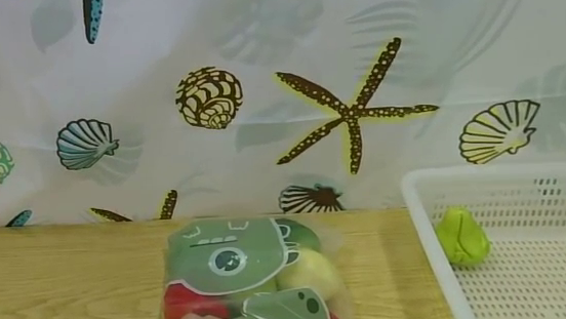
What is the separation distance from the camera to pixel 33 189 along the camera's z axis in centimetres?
69.8

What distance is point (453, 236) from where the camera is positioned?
67.7cm

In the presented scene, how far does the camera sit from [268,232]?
0.653 meters

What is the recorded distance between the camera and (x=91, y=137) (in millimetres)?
617

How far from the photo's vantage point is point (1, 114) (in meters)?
0.610

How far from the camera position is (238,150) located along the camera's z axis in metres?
0.699

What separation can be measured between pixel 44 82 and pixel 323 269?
1.360 feet

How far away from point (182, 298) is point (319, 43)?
356mm

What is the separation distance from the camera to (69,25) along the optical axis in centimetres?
53.8

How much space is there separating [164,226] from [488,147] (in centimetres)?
44.9

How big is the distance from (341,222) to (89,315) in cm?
37.9

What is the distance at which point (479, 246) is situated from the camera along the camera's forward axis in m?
0.684

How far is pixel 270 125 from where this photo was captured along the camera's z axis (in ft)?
2.220

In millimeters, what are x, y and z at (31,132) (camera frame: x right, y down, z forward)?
(-332, -41, 633)

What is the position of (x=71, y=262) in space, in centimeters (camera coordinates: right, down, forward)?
(-29.9, 16.5, 69.2)

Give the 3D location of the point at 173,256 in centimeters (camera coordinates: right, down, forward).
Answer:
(-13.8, 13.7, 64.1)

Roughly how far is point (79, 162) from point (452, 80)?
471mm
